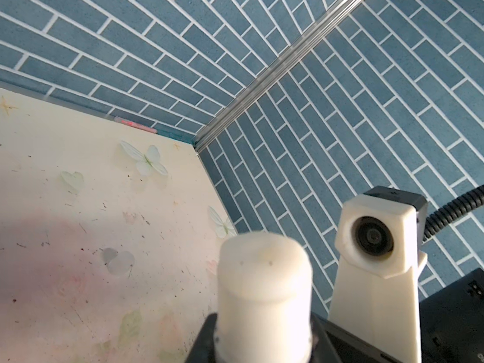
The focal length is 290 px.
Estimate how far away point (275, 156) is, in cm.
79.6
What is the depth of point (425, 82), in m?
0.66
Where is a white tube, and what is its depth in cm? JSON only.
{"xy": [265, 270], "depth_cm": 6.6}
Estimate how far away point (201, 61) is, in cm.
65.6
